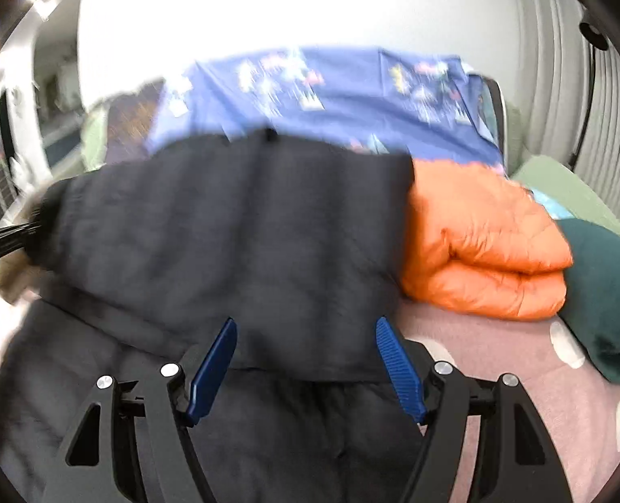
Between the spot at (162, 335) and the spot at (367, 443), what's the distance?
1. 32.2 cm 2. 15.4 cm
2
Between the spot at (265, 281) and the spot at (290, 286), what's the distance?
1.7 cm
Between the spot at (177, 291) and the spot at (176, 340), what's the distance?
1. 5.5 cm 2. 3.6 cm
2
Which is closer to the camera if you compare the spot at (177, 291) and the spot at (367, 443)?
1. the spot at (177, 291) 2. the spot at (367, 443)
2
Distance from camera to the spot at (265, 281): does it exceed 12 cm?
1. Yes 2. No
1
Camera distance of the spot at (171, 318)?
1. 14.9 cm 2. 8.4 cm
1
